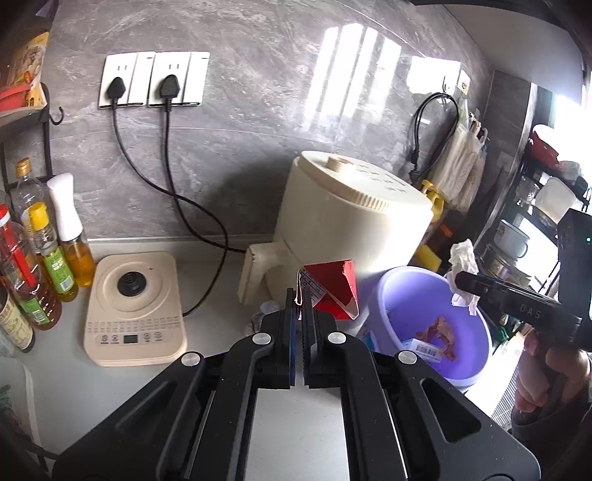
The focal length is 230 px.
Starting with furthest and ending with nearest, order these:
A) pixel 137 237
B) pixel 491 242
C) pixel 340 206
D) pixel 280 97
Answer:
pixel 491 242
pixel 137 237
pixel 280 97
pixel 340 206

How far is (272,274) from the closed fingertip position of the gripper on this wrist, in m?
0.256

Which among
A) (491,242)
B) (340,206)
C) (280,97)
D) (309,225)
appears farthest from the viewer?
(491,242)

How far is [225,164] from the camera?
0.367 meters

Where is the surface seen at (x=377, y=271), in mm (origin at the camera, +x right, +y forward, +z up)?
(106, 280, -44)

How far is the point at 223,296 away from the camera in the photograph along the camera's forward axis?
386 millimetres

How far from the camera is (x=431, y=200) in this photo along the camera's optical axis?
1.795ft

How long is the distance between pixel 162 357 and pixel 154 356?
0.011 meters

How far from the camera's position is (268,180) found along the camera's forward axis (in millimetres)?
418

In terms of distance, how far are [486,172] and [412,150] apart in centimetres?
34.0

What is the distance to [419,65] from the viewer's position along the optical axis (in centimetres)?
35.7

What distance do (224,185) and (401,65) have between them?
0.457 meters

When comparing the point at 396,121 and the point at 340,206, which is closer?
the point at 340,206

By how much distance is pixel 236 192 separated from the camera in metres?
0.407

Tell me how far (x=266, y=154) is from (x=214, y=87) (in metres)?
0.153

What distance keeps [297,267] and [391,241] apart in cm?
13.0

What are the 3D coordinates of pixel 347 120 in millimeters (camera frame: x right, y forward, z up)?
(102, 399, 231)

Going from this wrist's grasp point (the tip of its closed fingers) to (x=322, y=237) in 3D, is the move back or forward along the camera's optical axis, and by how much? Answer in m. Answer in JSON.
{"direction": "forward", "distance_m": 0.138}

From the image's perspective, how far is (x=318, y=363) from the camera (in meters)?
0.070

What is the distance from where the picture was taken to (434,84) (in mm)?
400

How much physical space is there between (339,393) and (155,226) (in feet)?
1.407

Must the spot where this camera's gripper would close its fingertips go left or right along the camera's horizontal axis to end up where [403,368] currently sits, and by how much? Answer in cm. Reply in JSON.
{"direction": "right", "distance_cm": 3.4}

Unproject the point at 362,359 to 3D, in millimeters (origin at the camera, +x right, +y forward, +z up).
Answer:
(22, 65, -40)

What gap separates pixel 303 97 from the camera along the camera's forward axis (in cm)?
34.3

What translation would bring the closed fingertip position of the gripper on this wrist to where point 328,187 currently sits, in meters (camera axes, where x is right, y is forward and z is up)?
(0.037, 0.124, 0.092)

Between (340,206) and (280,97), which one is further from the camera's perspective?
(280,97)

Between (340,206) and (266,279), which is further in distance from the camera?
(266,279)
